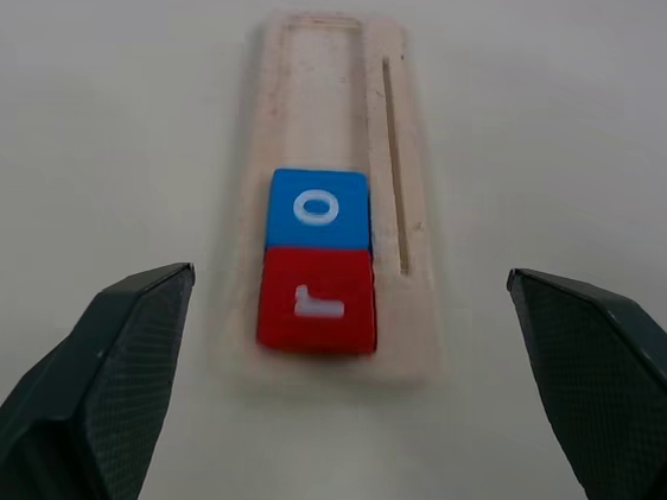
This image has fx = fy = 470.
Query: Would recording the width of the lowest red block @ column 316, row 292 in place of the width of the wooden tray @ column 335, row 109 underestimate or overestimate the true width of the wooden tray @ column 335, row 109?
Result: underestimate
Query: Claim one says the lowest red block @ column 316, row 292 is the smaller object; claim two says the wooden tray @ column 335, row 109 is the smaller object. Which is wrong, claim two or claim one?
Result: claim two
